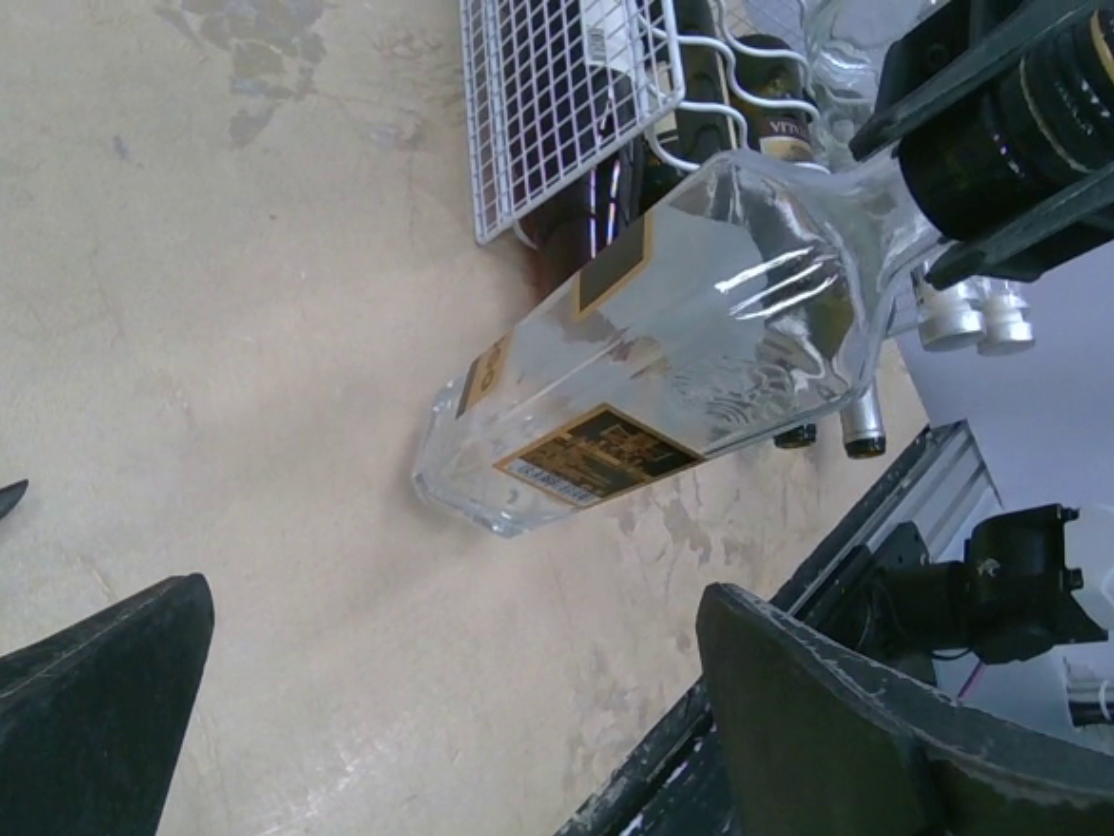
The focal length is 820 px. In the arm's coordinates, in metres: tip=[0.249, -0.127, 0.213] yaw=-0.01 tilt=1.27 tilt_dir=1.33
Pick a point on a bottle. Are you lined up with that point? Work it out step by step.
Bottle: pixel (668, 352)
Spot straight below the gripper: (145, 680)
Error right in the image ~ 0.084 m
Error up in the image ~ 0.083 m
Image right, in the arm's axes = (cos(yaw), sin(yaw)) = (cos(-0.01), sin(-0.01)) = (1.000, -0.010)
Image up, in the arm's axes = (-sin(yaw), cos(yaw)) = (0.010, 1.000)
Move = error right * image right + error up * image up = 0.084 * (1.000, -0.010) + 0.083 * (0.010, 1.000) = (0.085, 0.082) m
New position = tip + move = (0.249, -0.127) + (0.085, 0.082) = (0.334, -0.045) m
Distance to move = sqrt(0.085**2 + 0.082**2) = 0.118 m
Lined up (within 0.02 m)? 0.118 >= 0.02, so no
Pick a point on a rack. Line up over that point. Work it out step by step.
Rack: pixel (563, 94)
Spot straight below the gripper: (145, 680)
Error right in the image ~ 0.140 m
Error up in the image ~ 0.292 m
Image right, in the arm's axes = (cos(yaw), sin(yaw)) = (cos(-0.01), sin(-0.01)) = (1.000, -0.010)
Image up, in the arm's axes = (-sin(yaw), cos(yaw)) = (0.010, 1.000)
Move = error right * image right + error up * image up = 0.140 * (1.000, -0.010) + 0.292 * (0.010, 1.000) = (0.143, 0.291) m
New position = tip + move = (0.249, -0.127) + (0.143, 0.291) = (0.392, 0.164) m
Distance to move = sqrt(0.143**2 + 0.291**2) = 0.324 m
Lined up to begin with (within 0.02 m)? 0.324 >= 0.02, so no
